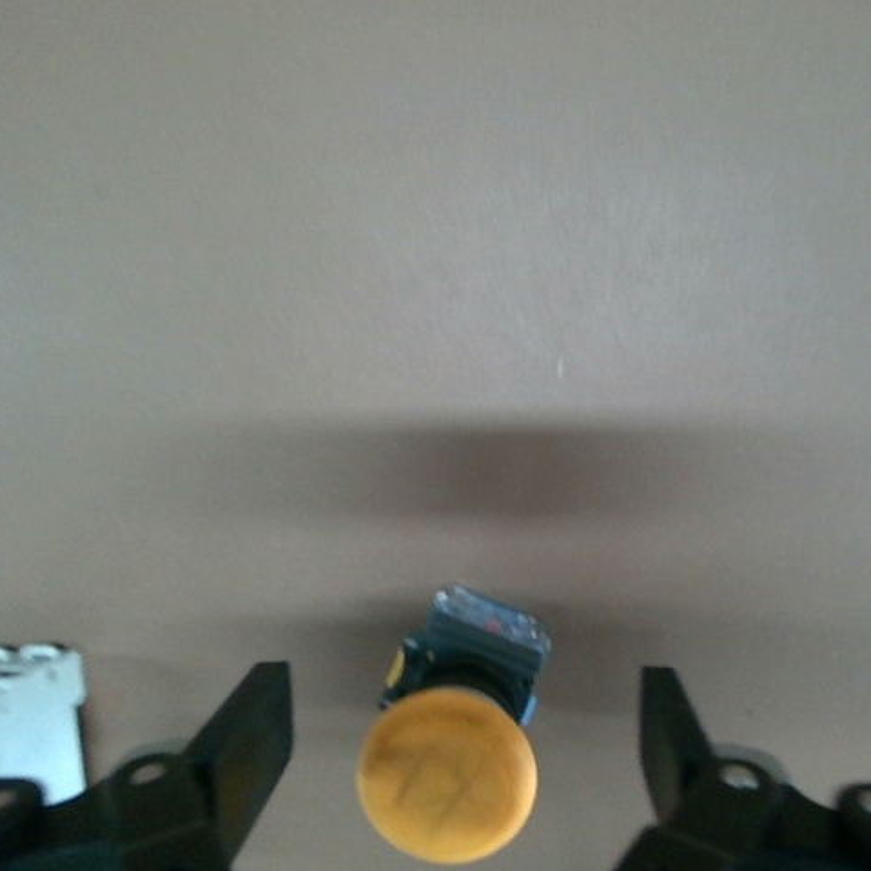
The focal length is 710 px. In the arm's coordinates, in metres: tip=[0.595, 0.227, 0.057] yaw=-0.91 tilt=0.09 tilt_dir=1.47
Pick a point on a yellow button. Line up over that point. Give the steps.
Yellow button: pixel (447, 779)
Where the gripper would land: (471, 693)
Gap right in the picture ~ -0.002 m
Gap up in the picture ~ -0.010 m
Picture right, in the arm's axes = (cos(yaw), sin(yaw)) = (cos(-0.91), sin(-0.91)) = (0.614, -0.790)
Picture up, in the arm's axes = (-sin(yaw), cos(yaw)) = (0.790, 0.614)
Move = gap right * picture right + gap up * picture up = -0.002 * (0.614, -0.790) + (-0.010) * (0.790, 0.614) = (-0.009, -0.005) m
Goal = tip + move = (0.595, 0.227) + (-0.009, -0.005) = (0.586, 0.222) m
Length of the move = sqrt((-0.009)**2 + (-0.005)**2) = 0.010 m
Lined up to begin with (within 0.02 m)? 0.010 < 0.02, so yes
